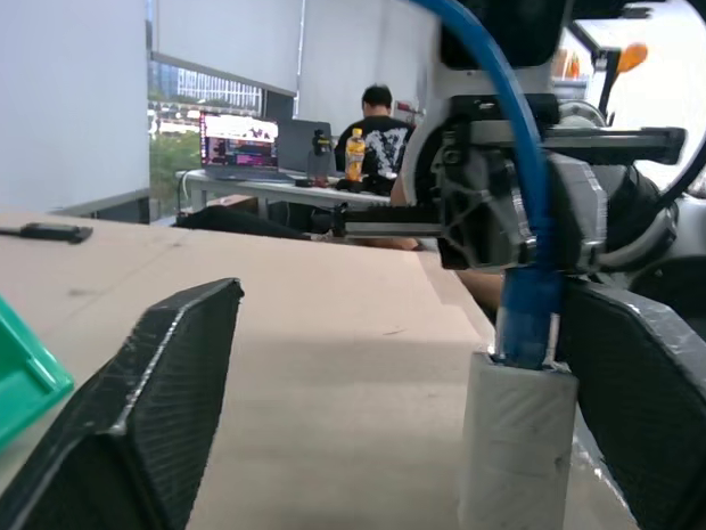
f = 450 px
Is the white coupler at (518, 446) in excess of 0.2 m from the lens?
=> No
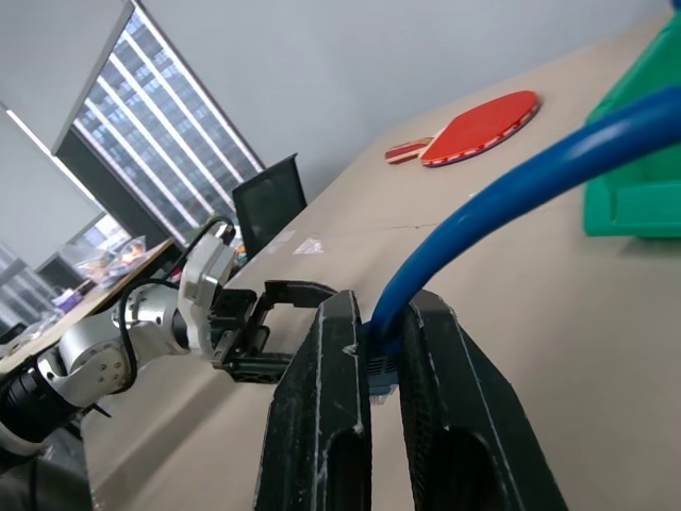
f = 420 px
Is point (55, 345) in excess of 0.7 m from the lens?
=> No
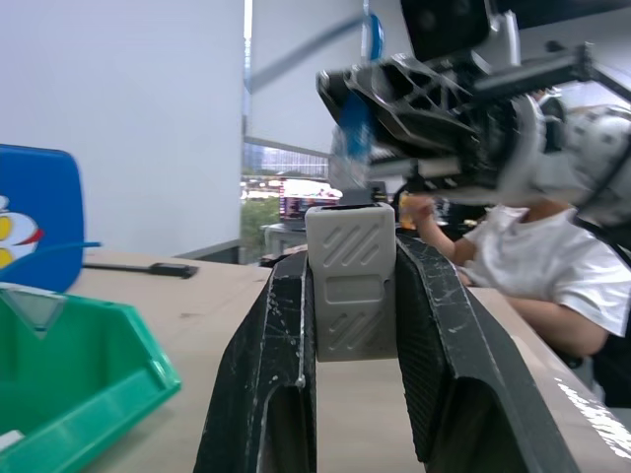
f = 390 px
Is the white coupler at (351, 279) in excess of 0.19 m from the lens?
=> No
